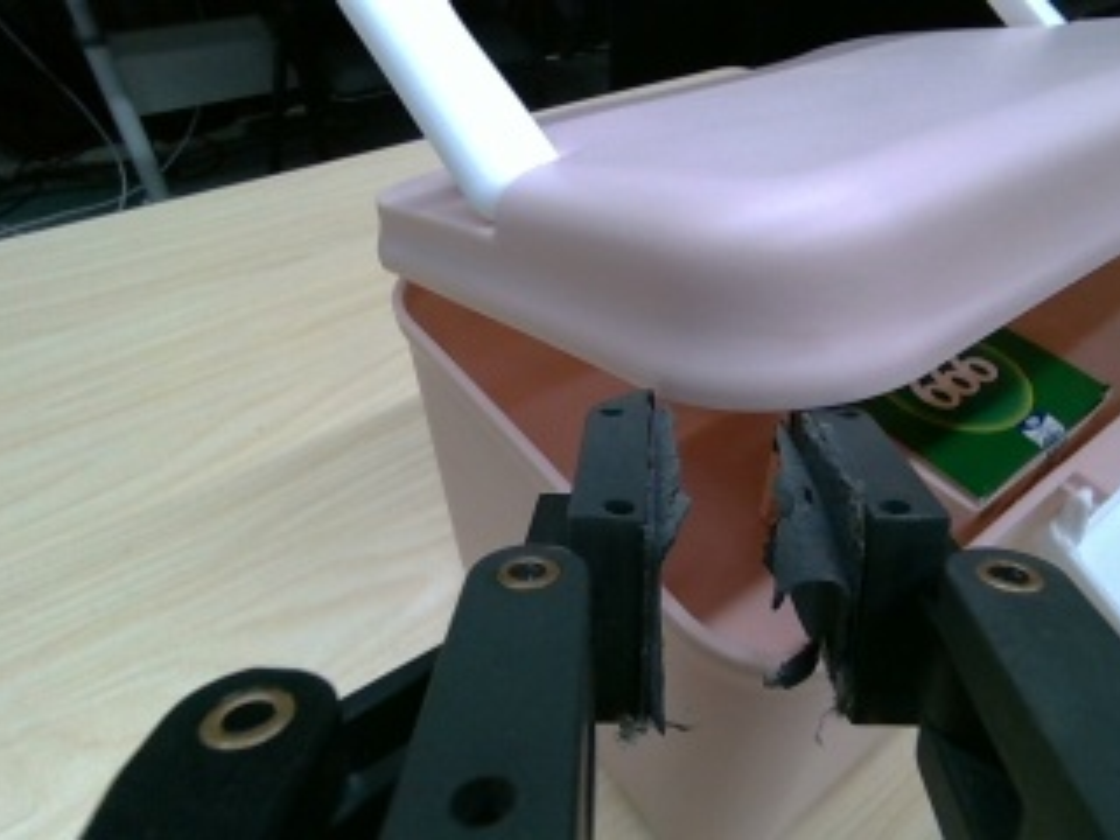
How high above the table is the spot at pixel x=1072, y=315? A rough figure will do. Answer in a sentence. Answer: The spot at pixel x=1072, y=315 is 9 centimeters above the table.
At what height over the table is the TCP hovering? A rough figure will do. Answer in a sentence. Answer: The fingertips are 16 centimeters off the table.
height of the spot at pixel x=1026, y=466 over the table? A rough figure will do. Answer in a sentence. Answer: The spot at pixel x=1026, y=466 is 8 centimeters above the table.
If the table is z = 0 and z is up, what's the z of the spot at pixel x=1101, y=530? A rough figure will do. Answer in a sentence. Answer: The spot at pixel x=1101, y=530 is 11 centimeters above the table.
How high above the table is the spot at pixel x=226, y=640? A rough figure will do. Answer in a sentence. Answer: Relative to the table, the height of the spot at pixel x=226, y=640 is 0 centimeters.
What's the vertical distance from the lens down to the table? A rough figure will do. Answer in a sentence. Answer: The camera is 24 centimeters above the table.
